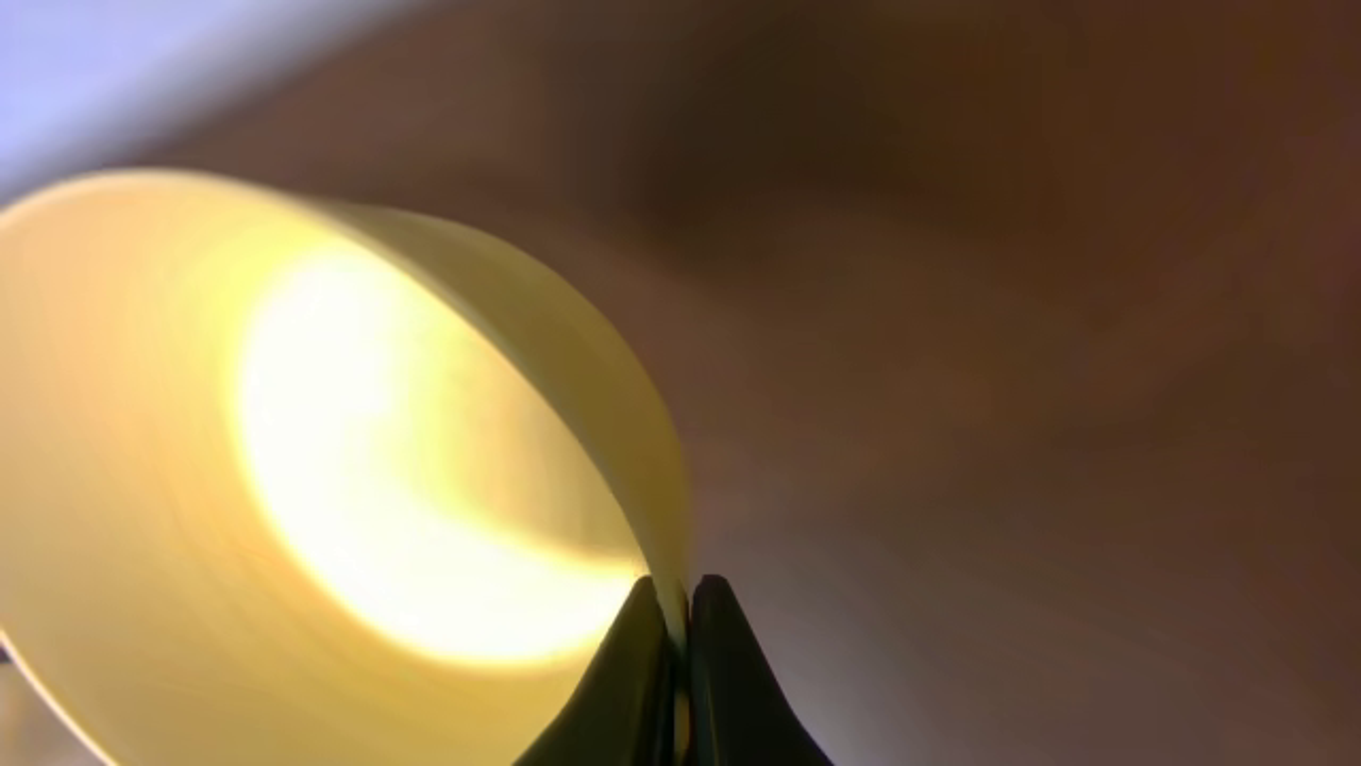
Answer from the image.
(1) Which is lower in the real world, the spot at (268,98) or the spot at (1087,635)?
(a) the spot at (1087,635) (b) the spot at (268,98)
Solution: (a) the spot at (1087,635)
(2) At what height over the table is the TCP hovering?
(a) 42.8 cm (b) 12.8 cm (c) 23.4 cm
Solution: (c) 23.4 cm
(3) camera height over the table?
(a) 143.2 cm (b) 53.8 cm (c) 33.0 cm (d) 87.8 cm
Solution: (c) 33.0 cm
